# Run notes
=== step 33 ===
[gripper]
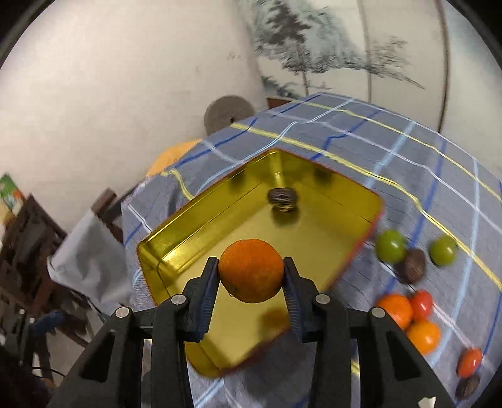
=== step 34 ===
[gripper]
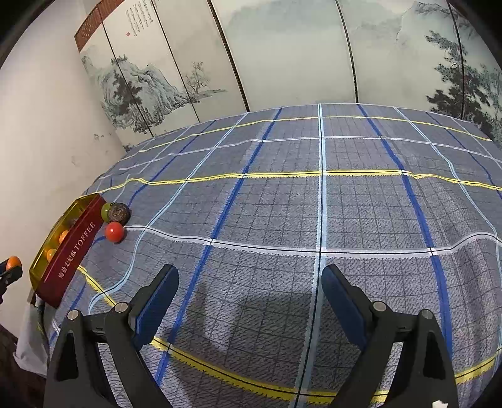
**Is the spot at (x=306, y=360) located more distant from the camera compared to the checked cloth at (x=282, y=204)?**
No

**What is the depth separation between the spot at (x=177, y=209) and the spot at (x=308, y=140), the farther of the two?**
Approx. 1.5 inches

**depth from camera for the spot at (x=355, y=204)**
Approx. 6.7 inches

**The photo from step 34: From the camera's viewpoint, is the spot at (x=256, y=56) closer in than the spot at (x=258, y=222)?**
No

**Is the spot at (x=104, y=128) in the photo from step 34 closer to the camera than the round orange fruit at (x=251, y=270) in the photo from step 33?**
No

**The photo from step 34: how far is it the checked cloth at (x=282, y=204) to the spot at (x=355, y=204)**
Approx. 2.9 inches

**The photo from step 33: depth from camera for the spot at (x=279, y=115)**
Approx. 17.9 inches

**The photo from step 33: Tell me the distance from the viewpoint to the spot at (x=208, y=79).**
Approx. 50.1 inches

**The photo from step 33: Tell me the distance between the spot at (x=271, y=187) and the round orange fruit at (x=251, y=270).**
Approx. 8.0 inches

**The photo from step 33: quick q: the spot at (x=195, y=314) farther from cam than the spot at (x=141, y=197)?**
No

